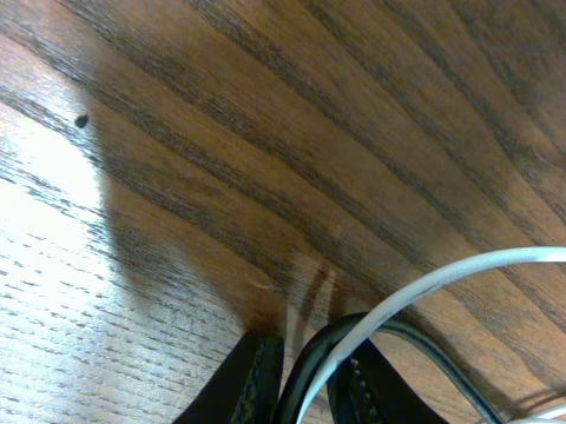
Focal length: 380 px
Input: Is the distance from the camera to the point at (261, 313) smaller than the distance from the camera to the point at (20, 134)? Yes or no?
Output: no
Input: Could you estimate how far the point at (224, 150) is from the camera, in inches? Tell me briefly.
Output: I'd say 2.9 in.
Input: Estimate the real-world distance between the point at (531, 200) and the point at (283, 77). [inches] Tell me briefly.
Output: Around 2.6 in.
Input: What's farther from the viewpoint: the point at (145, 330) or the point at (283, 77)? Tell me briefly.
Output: The point at (145, 330) is farther.
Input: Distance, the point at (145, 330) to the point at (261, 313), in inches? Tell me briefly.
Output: Somewhere around 1.1 in.
